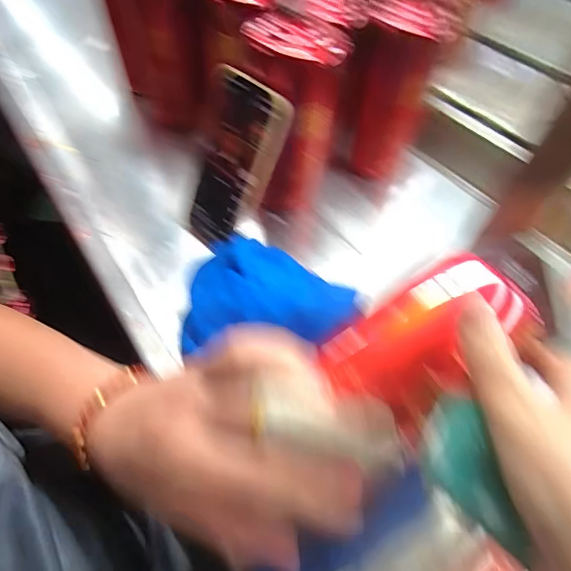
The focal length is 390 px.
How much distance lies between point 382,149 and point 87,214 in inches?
13.55

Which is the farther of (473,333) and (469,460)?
(473,333)

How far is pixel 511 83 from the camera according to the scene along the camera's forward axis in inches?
25.18

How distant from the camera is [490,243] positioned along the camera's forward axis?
28.0cm

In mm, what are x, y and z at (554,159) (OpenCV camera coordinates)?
(155, -73, 223)

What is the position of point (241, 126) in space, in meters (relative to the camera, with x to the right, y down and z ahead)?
(-0.040, -0.145, 0.353)

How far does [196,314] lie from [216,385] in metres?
0.159

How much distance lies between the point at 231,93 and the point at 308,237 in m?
0.174

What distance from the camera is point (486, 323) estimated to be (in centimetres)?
17.9

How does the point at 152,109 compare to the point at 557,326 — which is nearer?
the point at 557,326

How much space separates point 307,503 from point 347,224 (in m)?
0.329

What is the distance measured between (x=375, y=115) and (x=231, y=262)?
0.251m

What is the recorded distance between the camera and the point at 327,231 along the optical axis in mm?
446

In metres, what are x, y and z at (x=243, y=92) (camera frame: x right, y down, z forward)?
(-0.036, -0.168, 0.336)

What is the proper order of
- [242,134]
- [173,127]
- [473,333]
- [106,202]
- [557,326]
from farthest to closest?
1. [173,127]
2. [106,202]
3. [242,134]
4. [557,326]
5. [473,333]

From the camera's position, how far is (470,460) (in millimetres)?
157

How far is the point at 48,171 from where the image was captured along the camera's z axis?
0.445 m

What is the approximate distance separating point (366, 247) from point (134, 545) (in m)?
0.357

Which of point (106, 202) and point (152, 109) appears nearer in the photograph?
point (106, 202)

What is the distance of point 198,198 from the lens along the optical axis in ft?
1.312

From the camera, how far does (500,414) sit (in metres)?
0.161

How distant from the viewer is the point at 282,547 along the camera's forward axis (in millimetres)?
199

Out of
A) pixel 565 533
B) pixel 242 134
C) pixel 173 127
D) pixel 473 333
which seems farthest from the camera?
pixel 173 127
